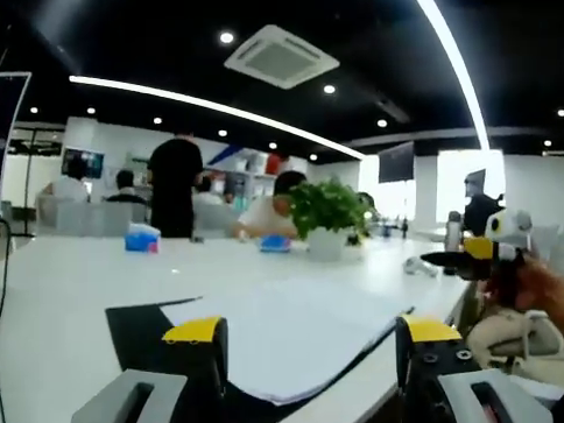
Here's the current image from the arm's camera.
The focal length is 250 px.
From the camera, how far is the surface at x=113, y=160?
The depth is 13.3 feet.
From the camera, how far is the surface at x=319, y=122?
The depth is 16.8 feet.
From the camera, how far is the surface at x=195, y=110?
The depth is 15.2 feet.
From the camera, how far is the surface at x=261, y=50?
The depth is 7.0 feet.
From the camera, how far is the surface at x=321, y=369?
The depth is 0.8 feet.
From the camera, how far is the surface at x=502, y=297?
The depth is 0.8 feet.
